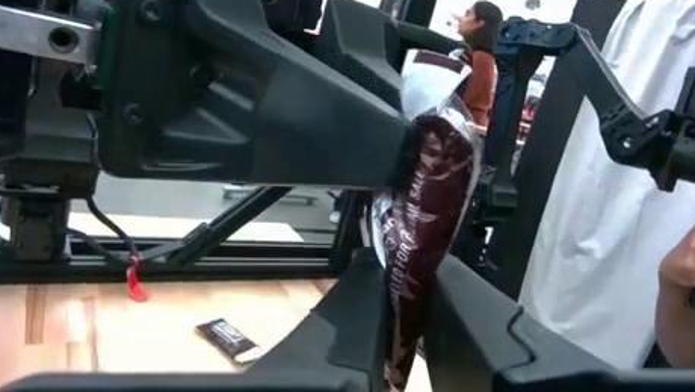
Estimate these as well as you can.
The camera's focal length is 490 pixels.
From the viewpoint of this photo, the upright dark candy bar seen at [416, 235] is 9 cm away.
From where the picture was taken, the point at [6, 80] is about 12 cm away.
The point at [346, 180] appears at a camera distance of 10 cm.
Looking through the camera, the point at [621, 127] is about 62 cm away.
